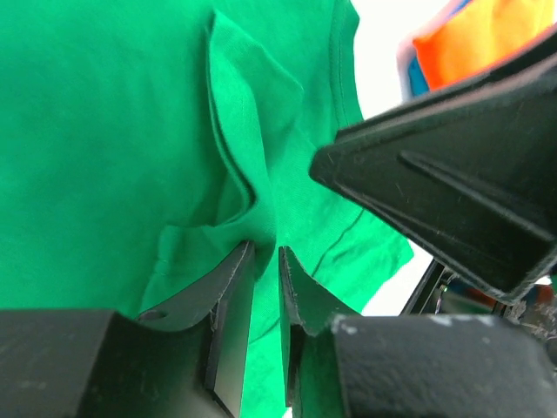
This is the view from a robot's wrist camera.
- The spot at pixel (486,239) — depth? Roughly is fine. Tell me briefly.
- Estimated at 0.11 meters.
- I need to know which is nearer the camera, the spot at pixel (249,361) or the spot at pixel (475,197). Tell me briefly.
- The spot at pixel (475,197) is closer.
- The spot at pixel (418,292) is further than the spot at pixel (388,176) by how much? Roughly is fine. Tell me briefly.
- 0.24 meters more distance.
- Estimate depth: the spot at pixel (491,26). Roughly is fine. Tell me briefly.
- 0.26 meters or so.
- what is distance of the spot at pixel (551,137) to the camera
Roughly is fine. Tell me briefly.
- Around 0.09 meters.
